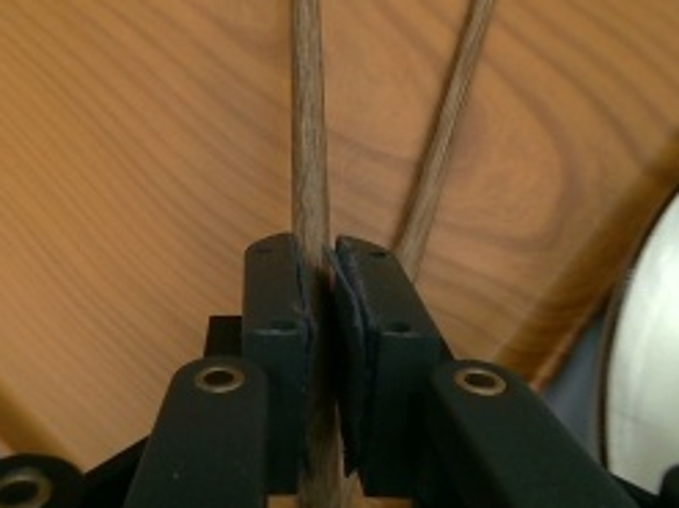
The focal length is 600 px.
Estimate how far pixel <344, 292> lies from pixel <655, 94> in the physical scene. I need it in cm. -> 13.1 centimeters.
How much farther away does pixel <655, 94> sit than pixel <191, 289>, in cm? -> 3.9 centimeters.
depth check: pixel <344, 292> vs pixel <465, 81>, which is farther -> Pixel <465, 81>.
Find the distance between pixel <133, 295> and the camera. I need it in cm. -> 13.6 centimeters.
